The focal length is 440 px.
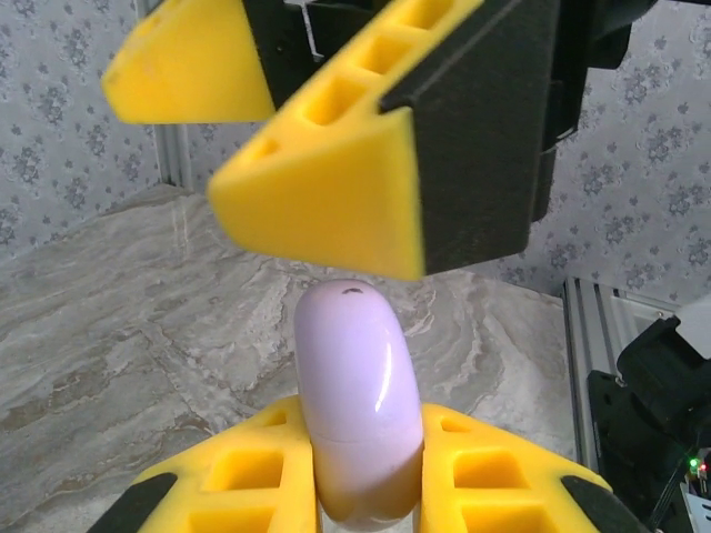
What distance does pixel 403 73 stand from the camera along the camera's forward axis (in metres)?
0.067

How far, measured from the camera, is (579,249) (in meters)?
0.673

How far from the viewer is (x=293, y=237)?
8.1 centimetres

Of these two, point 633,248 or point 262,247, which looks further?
point 633,248

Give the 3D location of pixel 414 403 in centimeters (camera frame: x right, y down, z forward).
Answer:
(0.9, 2.3, 7.2)

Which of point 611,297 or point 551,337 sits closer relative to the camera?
point 551,337

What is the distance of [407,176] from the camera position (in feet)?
0.230

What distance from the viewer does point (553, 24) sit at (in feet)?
0.232

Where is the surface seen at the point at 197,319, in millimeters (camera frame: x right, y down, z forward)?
(-194, 62, 516)

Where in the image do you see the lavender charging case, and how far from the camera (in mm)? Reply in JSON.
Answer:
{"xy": [361, 389], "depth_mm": 69}

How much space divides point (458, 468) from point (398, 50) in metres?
0.070

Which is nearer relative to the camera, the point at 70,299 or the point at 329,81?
the point at 329,81

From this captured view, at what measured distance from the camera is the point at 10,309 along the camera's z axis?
19.38 inches

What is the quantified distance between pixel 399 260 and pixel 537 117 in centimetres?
3.7

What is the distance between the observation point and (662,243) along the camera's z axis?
628 millimetres

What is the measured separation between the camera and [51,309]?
500 millimetres

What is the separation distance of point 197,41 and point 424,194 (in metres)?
0.121

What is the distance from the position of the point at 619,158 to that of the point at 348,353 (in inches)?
25.62
